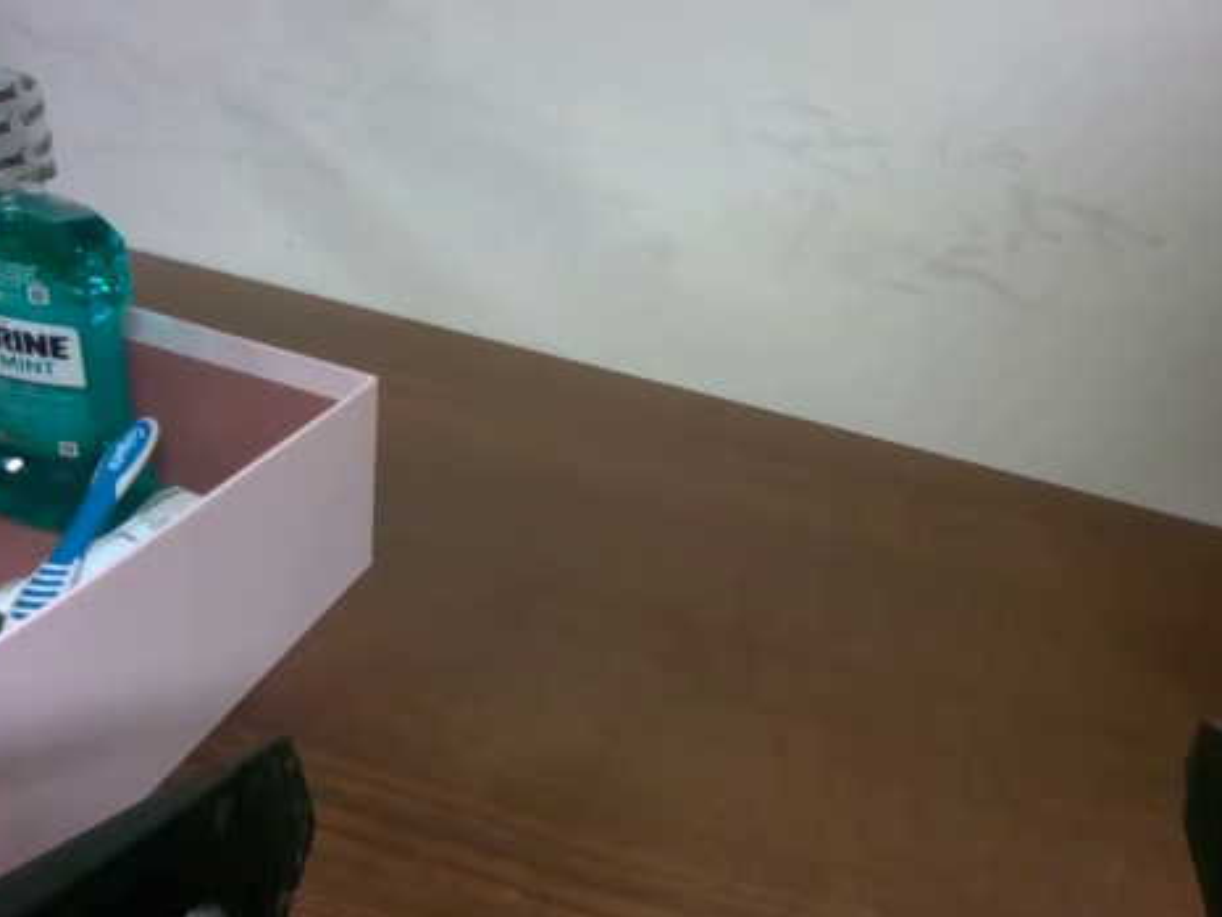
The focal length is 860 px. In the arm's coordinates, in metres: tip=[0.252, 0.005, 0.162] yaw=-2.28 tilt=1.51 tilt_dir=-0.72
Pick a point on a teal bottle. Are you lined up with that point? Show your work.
Teal bottle: at (17, 258)
Spot straight below the gripper: below the picture
Error right in the picture ≈ -0.242 m
Error up in the picture ≈ 0.226 m
Picture right, in the arm's axes = (cos(yaw), sin(yaw)) = (cos(-2.28), sin(-2.28)) = (-0.651, -0.759)
Picture up, in the arm's axes = (-sin(yaw), cos(yaw)) = (0.759, -0.651)
Move = error right × picture right + error up × picture up = -0.242 × (-0.651, -0.759) + 0.226 × (0.759, -0.651) = (0.329, 0.037) m
New position = tip + move = (0.252, 0.005) + (0.329, 0.037) = (0.581, 0.042) m
Distance to move = √(0.329² + 0.037²) = 0.331 m
Lined up (within 0.02 m)? 0.331 ≥ 0.02, so no
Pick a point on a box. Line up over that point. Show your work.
Box: at (45, 723)
Spot straight below the gripper: below the picture
Error right in the picture ≈ -0.149 m
Error up in the picture ≈ 0.091 m
Picture right, in the arm's axes = (cos(yaw), sin(yaw)) = (cos(-2.28), sin(-2.28)) = (-0.651, -0.759)
Picture up, in the arm's axes = (-sin(yaw), cos(yaw)) = (0.759, -0.651)
Move = error right × picture right + error up × picture up = -0.149 × (-0.651, -0.759) + 0.091 × (0.759, -0.651) = (0.166, 0.054) m
New position = tip + move = (0.252, 0.005) + (0.166, 0.054) = (0.418, 0.059) m
Distance to move = √(0.166² + 0.054²) = 0.175 m
Lined up before the move (within 0.02 m)? 0.175 ≥ 0.02, so no
